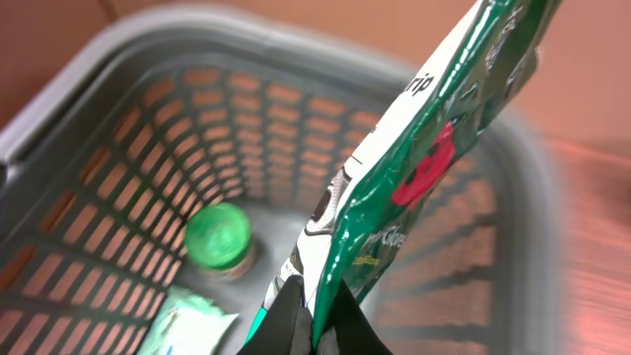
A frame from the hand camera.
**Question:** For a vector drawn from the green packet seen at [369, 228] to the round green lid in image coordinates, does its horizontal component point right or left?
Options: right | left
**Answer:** left

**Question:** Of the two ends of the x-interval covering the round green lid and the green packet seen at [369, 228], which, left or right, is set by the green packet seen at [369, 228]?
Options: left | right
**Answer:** right

